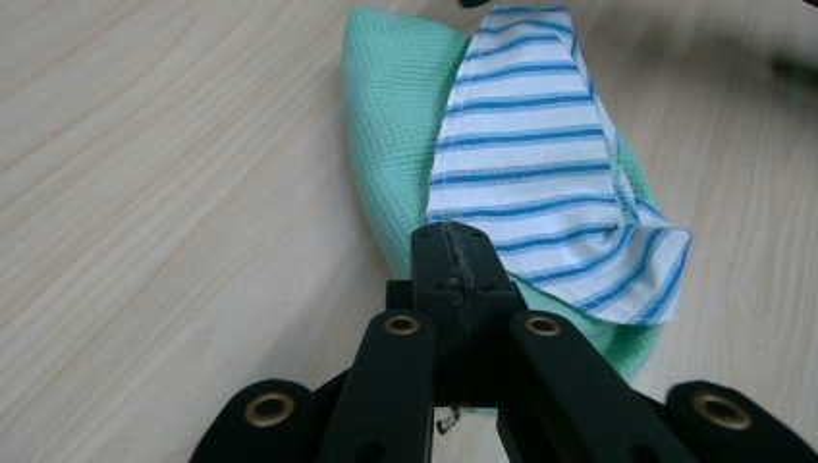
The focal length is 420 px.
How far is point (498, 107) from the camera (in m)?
0.165
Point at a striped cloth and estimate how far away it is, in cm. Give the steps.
Position in the image: (527, 182)
Edge pixels: (465, 57), (610, 321)
Apparent size = √((610 − 465)² + (321 − 57)²) = 301 px
Physical size ≈ 11.2 cm
Depth = focal length × physical size / apparent size = 420 × 11.2 / 301 = 15.6 cm
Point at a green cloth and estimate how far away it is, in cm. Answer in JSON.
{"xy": [404, 51], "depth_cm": 16.8}
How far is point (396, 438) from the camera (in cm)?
4.9
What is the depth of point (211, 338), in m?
0.148
